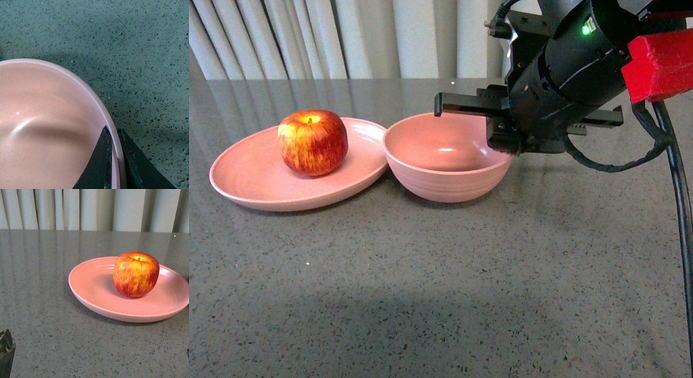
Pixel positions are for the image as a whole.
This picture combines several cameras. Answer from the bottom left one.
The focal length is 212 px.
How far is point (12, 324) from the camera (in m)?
0.284
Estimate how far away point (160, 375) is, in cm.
21.8
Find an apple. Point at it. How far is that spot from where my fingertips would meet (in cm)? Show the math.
Where the fingertips would meet: at (96, 332), depth ≈ 10.2 cm
Apple: at (136, 275), depth ≈ 29.9 cm
Forward = object depth − fingertip depth = 29.9 − 10.2 = 19.7 cm
Right of the fingertips ≈ 7.3 cm
Down from the fingertips ≈ -4.0 cm
Distance = √(forward² + right² + down²) = √(19.7² + 7.3² + (-4.0)²) = 21.4 cm
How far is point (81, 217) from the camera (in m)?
0.702
